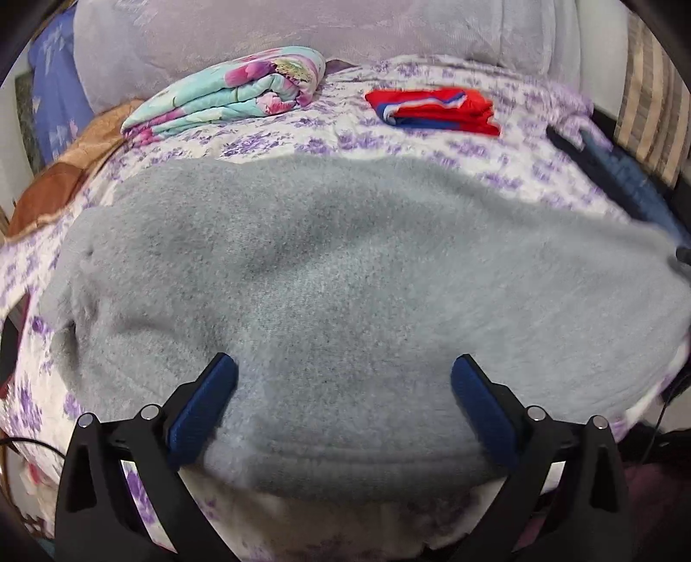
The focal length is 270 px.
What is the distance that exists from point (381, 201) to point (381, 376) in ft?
0.333

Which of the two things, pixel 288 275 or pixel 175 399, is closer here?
pixel 175 399

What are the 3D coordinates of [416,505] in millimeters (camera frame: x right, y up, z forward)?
(31, -94, 81)

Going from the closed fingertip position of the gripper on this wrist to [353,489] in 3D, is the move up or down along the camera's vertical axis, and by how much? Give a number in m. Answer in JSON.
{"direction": "down", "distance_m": 0.045}

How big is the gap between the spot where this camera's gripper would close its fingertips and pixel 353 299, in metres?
0.029

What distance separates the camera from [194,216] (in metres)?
0.115

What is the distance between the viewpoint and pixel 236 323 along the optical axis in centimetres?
11.1

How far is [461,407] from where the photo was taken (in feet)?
0.325

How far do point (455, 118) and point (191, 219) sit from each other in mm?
442

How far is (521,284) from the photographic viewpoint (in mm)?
153

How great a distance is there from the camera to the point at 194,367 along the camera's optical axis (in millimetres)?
95

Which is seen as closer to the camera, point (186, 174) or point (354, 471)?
point (354, 471)

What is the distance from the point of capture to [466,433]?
91 mm

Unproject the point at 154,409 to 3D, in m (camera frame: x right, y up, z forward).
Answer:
(-0.060, -0.040, 0.062)

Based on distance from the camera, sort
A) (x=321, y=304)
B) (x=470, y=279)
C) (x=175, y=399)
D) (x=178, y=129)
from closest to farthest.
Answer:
(x=175, y=399), (x=321, y=304), (x=470, y=279), (x=178, y=129)

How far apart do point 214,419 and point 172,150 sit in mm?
433

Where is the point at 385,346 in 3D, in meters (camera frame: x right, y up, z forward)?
(0.019, -0.028, 0.117)

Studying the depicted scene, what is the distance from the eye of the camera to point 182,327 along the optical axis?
0.098m

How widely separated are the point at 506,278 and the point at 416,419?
0.381 feet

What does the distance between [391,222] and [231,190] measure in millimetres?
93

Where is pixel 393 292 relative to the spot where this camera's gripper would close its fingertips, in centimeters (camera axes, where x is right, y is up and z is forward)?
(2.5, 3.0, 0.2)

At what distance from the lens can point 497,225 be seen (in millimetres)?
176

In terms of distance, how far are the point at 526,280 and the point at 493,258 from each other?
3.0cm

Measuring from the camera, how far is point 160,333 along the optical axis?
0.094 meters

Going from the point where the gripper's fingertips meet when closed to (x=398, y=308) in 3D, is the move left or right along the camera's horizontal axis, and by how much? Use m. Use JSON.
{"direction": "right", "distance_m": 0.027}

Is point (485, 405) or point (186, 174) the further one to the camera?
point (186, 174)

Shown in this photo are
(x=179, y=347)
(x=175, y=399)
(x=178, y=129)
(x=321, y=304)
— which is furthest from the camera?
(x=178, y=129)
